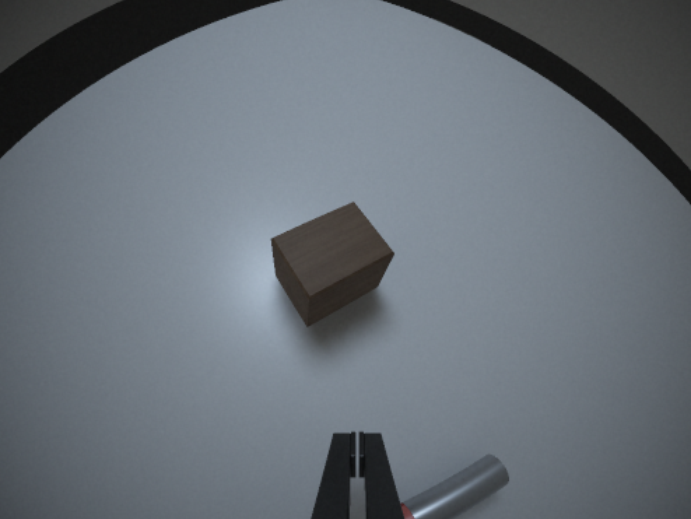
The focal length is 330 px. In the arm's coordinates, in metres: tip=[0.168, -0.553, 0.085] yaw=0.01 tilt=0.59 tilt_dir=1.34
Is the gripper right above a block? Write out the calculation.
Block: pixel (330, 262)
Where the gripper would land: (342, 438)
Gap right in the image ≈ -0.010 m
Gap up in the image ≈ 0.076 m
Image right, in the arm's axes = (cos(yaw), sin(yaw)) = (cos(0.01), sin(0.01)) = (1.000, 0.010)
Image up, in the arm's axes = (-sin(yaw), cos(yaw)) = (-0.010, 1.000)
Move = gap right × image right + gap up × image up = -0.010 × (1.000, 0.010) + 0.076 × (-0.010, 1.000) = (-0.011, 0.076) m
Goal = tip + move = (0.168, -0.553) + (-0.011, 0.076) = (0.157, -0.477) m
Length of the move = √((-0.011)² + 0.076²) = 0.077 m
Lined up (within 0.02 m)? 0.077 ≥ 0.02, so no
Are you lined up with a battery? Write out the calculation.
Battery: pixel (453, 495)
Where the gripper would land: (342, 438)
Gap right in the image ≈ 0.050 m
Gap up in the image ≈ -0.031 m
Image right, in the arm's axes = (cos(yaw), sin(yaw)) = (cos(0.01), sin(0.01)) = (1.000, 0.010)
Image up, in the arm's axes = (-sin(yaw), cos(yaw)) = (-0.010, 1.000)
Move = gap right × image right + gap up × image up = 0.050 × (1.000, 0.010) + (-0.031) × (-0.010, 1.000) = (0.050, -0.030) m
Goal = tip + move = (0.168, -0.553) + (0.050, -0.030) = (0.218, -0.583) m
Length of the move = √(0.050² + (-0.030)²) = 0.058 m
Lined up (within 0.02 m)? 0.058 ≥ 0.02, so no
